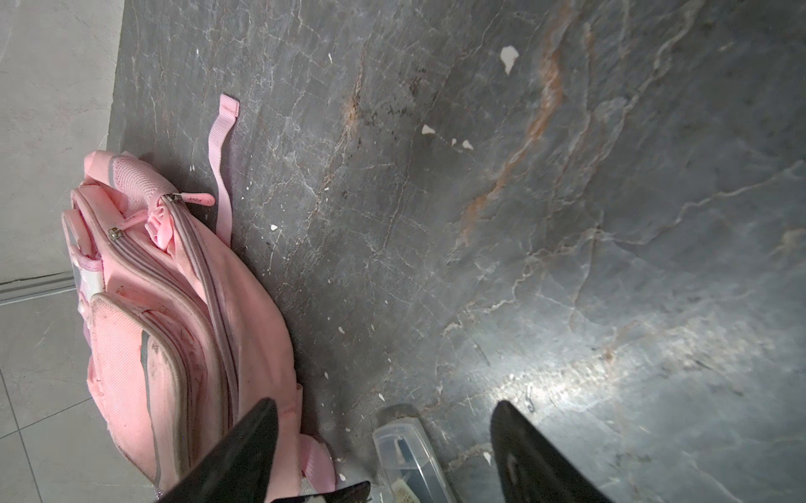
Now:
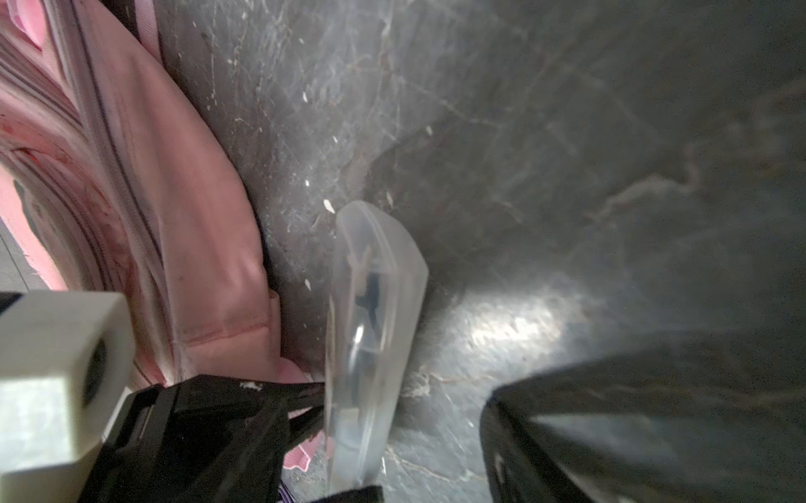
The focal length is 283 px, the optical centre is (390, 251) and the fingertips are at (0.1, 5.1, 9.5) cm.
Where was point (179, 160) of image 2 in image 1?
[249, 309]
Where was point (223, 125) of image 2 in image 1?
[273, 285]
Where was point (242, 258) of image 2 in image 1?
[282, 364]
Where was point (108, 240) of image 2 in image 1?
[192, 362]
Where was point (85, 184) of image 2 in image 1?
[181, 327]
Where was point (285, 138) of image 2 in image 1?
[316, 296]
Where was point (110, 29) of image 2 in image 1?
[211, 239]
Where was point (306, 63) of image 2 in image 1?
[331, 268]
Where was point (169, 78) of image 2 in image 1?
[239, 259]
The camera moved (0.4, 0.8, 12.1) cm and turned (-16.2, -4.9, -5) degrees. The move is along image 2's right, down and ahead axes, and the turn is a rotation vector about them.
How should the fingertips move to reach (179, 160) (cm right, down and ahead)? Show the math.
In image 1: (249, 309)
Lens distortion: small
Without the rotation = (249, 309) rotated by (16.2, 4.9, 5) degrees = (279, 217)
Parallax in x = 279 − 179 = 100 px
Pixels from centre = 279 − 390 = -111 px
Depth = (focal length × move right − pixels from centre × move ahead) / parallax = (283 × 0.4 − (-111) × 12.1) / 100 = (113.2 − (-1343.1)) / 100 = 1456.3 / 100 = 14.6 cm
Right of the camera ≈ -10.9 cm
Down from the camera ≈ -4.4 cm
Offset = (right, down, depth) − fingertips = (-10.9, -4.4, 14.6) − (0.1, 5.1, 9.5) = (-11.0, -9.5, 5.1) cm
Would the fingertips close on that exact spot? no
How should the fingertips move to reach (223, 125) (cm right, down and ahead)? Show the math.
In image 1: (273, 285)
Lens distortion: small
Without the rotation = (273, 285) rotated by (16.2, 4.9, 5) degrees = (300, 195)
Parallax in x = 300 − 223 = 77 px
Pixels from centre = 300 − 390 = -90 px
Depth = (focal length × move right − pixels from centre × move ahead) / parallax = (283 × 0.4 − (-90) × 12.1) / 77 = (113.2 − (-1089)) / 77 = 1202.2 / 77 = 15.6 cm
Right of the camera ≈ -9.2 cm
Down from the camera ≈ -6.5 cm
Offset = (right, down, depth) − fingertips = (-9.2, -6.5, 15.6) − (0.1, 5.1, 9.5) = (-9.3, -11.6, 6.1) cm
Would the fingertips close on that exact spot? no
